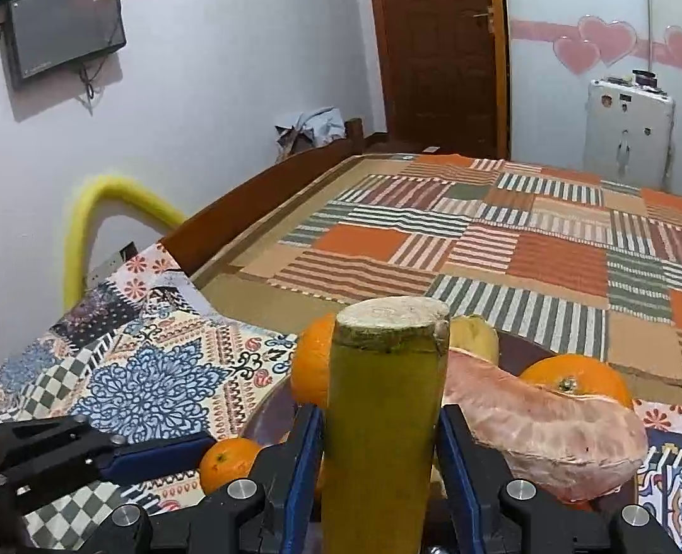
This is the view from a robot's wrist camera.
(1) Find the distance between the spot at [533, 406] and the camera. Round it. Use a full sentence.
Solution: The depth of the spot at [533, 406] is 0.1 meters.
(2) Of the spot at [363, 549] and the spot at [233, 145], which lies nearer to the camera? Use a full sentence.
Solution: Between the spot at [233, 145] and the spot at [363, 549], the nearer to the camera turns out to be the spot at [363, 549].
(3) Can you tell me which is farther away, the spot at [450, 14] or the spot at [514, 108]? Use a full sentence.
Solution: Of the spot at [450, 14] and the spot at [514, 108], the one sitting further away is the spot at [450, 14].
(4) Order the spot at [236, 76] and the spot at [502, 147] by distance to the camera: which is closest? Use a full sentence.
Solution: Of the spot at [236, 76] and the spot at [502, 147], the lower depth value goes to the spot at [236, 76].
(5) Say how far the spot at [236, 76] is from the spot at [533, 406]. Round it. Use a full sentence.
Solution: The segment joining the spot at [236, 76] and the spot at [533, 406] has a length of 1.8 meters.
